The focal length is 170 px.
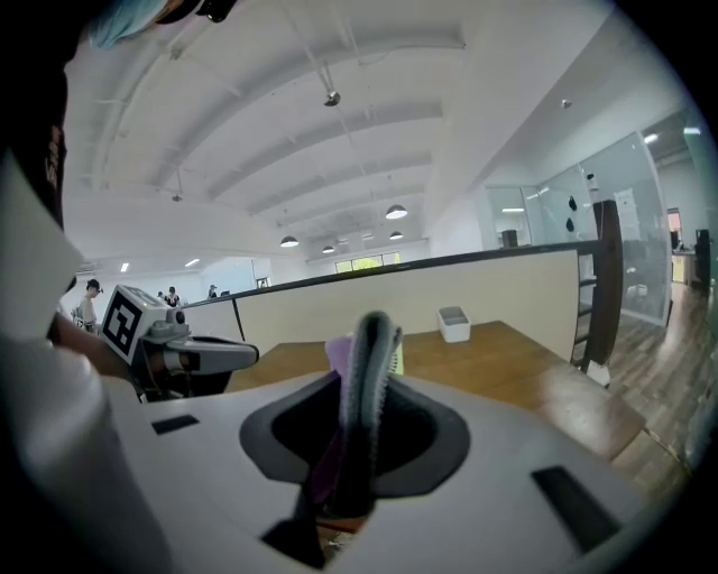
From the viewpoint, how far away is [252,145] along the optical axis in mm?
2304

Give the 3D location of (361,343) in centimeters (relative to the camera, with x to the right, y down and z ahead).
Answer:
(0.1, 3.3, 9.6)

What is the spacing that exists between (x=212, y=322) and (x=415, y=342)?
47.26 inches

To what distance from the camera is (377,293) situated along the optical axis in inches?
26.02

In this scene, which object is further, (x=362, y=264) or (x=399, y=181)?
(x=362, y=264)

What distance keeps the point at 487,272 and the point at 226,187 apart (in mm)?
5011

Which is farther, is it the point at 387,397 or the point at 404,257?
the point at 404,257

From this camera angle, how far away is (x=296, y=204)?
4.337 metres

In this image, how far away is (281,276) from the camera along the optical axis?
577.8 centimetres

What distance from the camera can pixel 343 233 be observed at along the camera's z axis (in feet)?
19.103

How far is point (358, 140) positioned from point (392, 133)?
680mm

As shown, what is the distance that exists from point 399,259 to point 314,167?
148.95 inches

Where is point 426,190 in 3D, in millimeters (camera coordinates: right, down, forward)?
(1939, -2860, 4372)

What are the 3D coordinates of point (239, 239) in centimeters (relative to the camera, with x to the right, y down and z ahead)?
(-346.9, -137.2, 412.6)

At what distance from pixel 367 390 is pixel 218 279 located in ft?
23.892

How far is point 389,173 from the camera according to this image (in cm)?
369.4

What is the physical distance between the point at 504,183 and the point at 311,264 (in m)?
6.232

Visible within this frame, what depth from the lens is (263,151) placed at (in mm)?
2550

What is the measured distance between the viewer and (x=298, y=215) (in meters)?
4.924

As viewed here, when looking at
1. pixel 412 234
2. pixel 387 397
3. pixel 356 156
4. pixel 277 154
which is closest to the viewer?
pixel 387 397

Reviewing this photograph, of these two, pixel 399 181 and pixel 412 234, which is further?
pixel 412 234

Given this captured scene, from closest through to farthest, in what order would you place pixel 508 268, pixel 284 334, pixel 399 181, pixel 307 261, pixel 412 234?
pixel 508 268 < pixel 284 334 < pixel 399 181 < pixel 412 234 < pixel 307 261

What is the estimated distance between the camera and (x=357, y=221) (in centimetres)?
562.6
